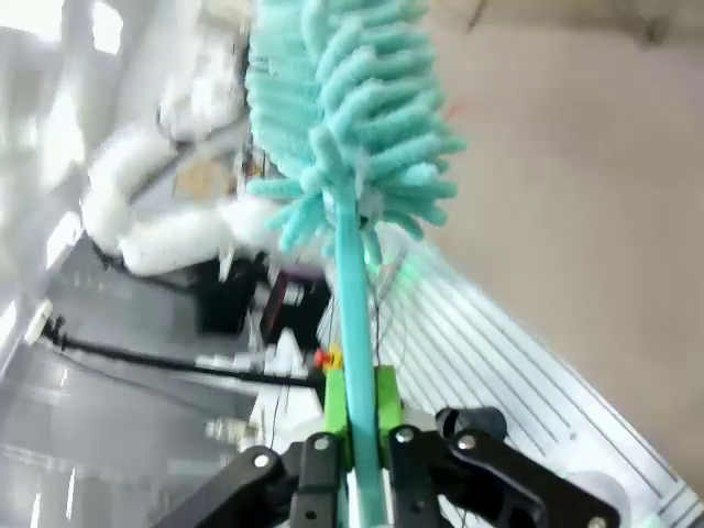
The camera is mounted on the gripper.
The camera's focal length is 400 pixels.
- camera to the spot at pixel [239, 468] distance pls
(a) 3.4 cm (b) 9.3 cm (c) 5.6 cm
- b
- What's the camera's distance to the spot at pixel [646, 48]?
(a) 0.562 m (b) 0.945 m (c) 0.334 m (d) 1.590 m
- c
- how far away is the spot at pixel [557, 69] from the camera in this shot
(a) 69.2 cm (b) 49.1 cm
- b
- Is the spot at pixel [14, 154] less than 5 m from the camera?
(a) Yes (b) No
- a
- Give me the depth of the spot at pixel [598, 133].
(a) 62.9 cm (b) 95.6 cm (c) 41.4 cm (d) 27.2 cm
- c
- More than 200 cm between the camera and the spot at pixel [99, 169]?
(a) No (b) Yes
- a
